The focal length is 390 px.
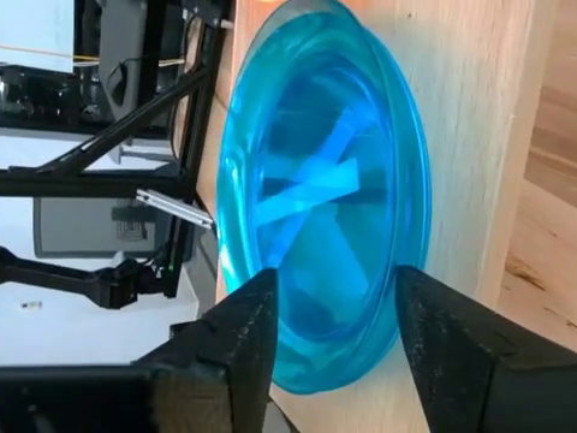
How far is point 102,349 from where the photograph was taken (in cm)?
308.1

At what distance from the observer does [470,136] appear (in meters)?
0.12

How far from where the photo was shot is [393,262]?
131 mm

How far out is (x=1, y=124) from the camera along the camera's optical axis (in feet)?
10.25

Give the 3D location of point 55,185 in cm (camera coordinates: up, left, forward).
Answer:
(5.1, 38.3, 65.1)

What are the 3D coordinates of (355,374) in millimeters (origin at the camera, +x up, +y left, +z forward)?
(-61, -26, 150)

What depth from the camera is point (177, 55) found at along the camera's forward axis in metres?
0.87

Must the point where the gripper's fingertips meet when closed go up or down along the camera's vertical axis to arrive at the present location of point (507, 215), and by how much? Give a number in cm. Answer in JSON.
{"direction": "up", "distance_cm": 1.9}

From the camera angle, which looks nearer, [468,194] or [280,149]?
[468,194]

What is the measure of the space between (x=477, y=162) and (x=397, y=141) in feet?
0.08

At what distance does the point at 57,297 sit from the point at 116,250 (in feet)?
3.25

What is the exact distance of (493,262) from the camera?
4.48 inches

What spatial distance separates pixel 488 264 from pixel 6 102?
12.475 ft

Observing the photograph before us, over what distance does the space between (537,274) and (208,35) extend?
0.60m

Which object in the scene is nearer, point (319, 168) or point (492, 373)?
point (492, 373)

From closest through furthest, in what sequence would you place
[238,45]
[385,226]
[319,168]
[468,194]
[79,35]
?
[468,194]
[385,226]
[319,168]
[238,45]
[79,35]

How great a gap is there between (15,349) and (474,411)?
3455 mm

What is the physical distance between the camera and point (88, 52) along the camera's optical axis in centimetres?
289.3

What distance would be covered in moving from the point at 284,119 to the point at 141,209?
7.211ft

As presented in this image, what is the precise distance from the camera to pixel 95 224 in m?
2.12

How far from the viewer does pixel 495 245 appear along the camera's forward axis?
0.11 metres

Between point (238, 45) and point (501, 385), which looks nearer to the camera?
point (501, 385)

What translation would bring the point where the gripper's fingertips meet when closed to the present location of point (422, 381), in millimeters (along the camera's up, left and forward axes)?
(-18, -16, -23)

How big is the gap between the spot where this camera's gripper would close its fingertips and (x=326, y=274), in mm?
63

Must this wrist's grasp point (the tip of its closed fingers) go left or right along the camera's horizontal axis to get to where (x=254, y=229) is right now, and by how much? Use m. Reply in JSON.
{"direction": "left", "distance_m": 0.033}

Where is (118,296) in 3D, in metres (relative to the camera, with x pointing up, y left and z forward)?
(-0.162, 0.345, 0.801)

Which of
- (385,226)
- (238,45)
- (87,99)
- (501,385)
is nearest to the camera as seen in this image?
(501,385)
